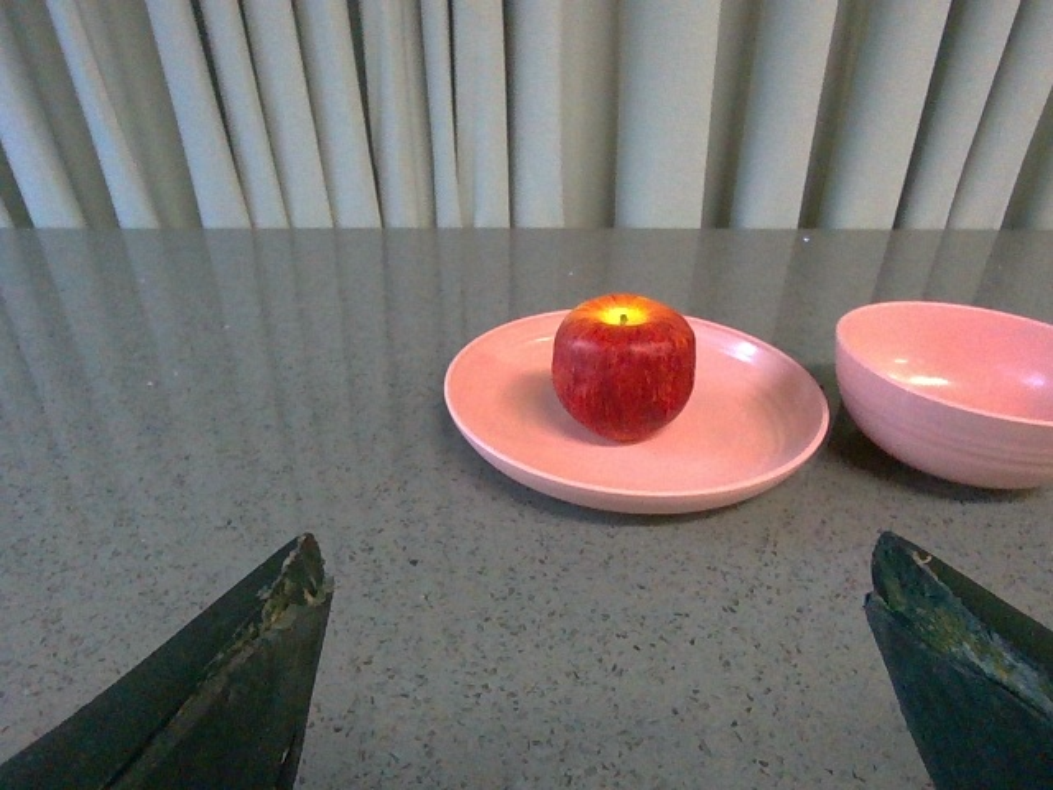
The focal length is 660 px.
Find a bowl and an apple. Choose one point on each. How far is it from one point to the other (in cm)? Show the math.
Bowl: at (953, 387), depth ≈ 37.1 cm
Apple: at (622, 366), depth ≈ 29.8 cm
Gap across the image ≈ 20.0 cm
Depth gap = 37.1 - 29.8 = 7.3 cm
Distance = √(gap across the image² + depth gap²) = √(20.0² + 7.3²) = 21.3 cm
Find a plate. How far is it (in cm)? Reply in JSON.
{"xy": [724, 461], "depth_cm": 32.2}
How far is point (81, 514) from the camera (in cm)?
29.2
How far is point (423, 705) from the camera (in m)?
0.210
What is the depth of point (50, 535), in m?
0.280
